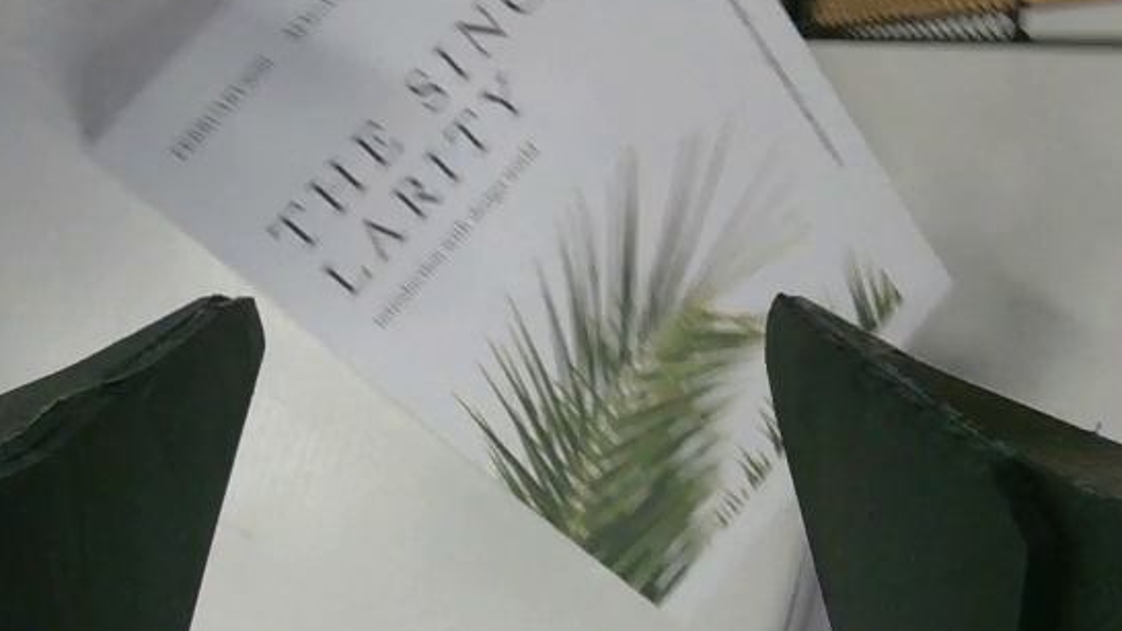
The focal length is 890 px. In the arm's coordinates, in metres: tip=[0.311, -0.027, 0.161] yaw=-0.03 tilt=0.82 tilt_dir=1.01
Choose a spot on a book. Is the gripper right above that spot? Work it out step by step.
Book: at (494, 132)
Where the gripper would land: (327, 211)
Offset right in the image: about 0.049 m
Offset up in the image: about 0.019 m
Image right, in the arm's axes = (cos(yaw), sin(yaw)) = (cos(-0.03), sin(-0.03)) = (1.000, -0.030)
Image up, in the arm's axes = (-sin(yaw), cos(yaw)) = (0.030, 1.000)
Move = offset right * image right + offset up * image up = 0.049 * (1.000, -0.030) + 0.019 * (0.030, 1.000) = (0.050, 0.018) m
Goal = tip + move = (0.311, -0.027) + (0.050, 0.018) = (0.361, -0.009) m
Length of the move = sqrt(0.050^2 + 0.018^2) = 0.053 m
Lined up (within 0.02 m)? 0.053 >= 0.02, so no
